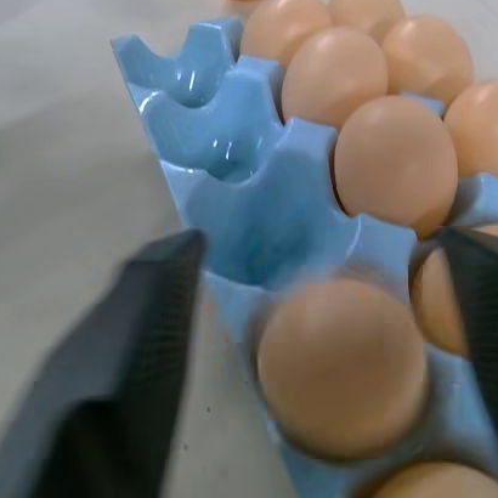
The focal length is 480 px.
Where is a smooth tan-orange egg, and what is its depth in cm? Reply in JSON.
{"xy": [343, 367], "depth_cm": 9.9}
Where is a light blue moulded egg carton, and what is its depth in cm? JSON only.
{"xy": [235, 201], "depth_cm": 15.5}
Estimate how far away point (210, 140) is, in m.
0.185
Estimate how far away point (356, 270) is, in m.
0.128
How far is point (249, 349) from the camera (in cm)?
11.4
